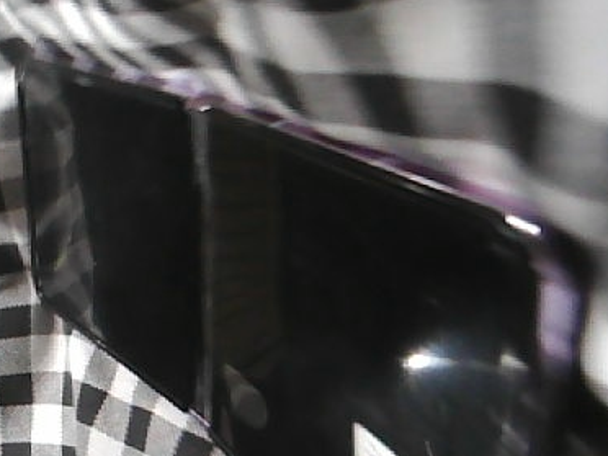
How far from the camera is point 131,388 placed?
0.200 m

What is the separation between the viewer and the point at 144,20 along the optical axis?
135mm

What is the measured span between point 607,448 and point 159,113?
101mm

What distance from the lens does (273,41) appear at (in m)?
0.109

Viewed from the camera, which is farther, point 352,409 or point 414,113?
point 352,409

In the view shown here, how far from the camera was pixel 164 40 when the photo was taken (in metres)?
0.140

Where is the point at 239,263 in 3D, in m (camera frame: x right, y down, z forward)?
(-0.012, 0.007, 0.148)

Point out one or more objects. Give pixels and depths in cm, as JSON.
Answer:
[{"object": "phone", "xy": [371, 340], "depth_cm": 12.2}]

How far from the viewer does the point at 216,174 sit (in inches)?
5.84

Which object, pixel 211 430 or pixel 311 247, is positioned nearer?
pixel 311 247

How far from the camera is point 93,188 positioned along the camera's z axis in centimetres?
19.1

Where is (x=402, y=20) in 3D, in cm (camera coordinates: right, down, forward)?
(1.1, -2.2, 8.8)

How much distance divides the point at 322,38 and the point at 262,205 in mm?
45

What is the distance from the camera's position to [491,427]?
0.108 m

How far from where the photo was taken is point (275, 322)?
0.143 meters

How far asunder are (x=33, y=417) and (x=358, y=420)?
0.139 m

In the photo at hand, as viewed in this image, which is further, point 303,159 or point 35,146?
point 35,146

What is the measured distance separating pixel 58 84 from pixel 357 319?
0.108m
